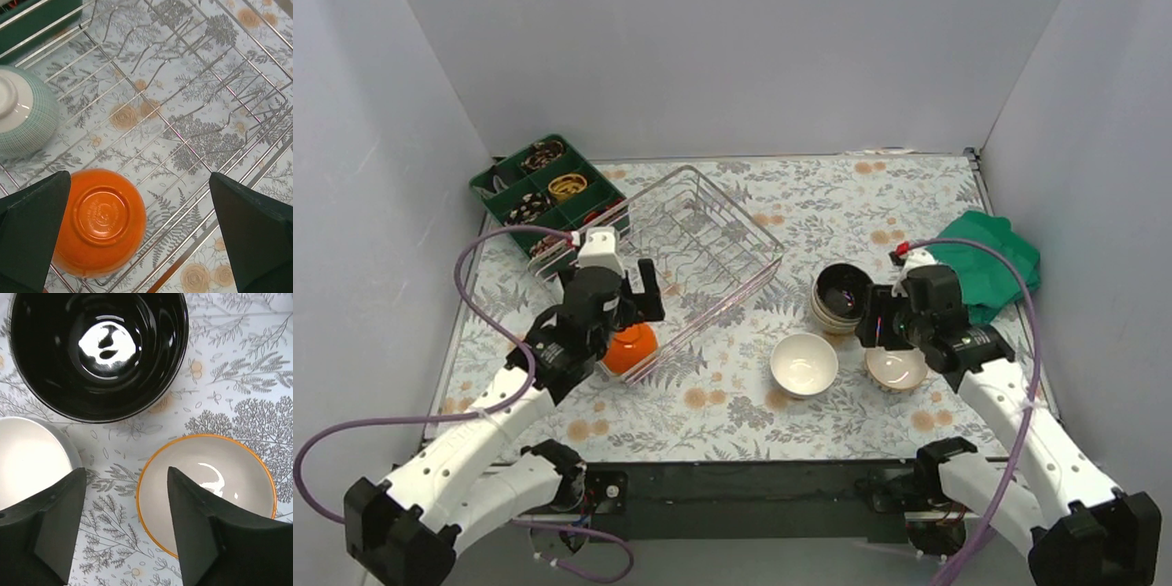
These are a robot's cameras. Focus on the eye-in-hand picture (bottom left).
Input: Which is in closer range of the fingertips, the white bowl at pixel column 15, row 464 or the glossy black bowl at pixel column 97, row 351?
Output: the glossy black bowl
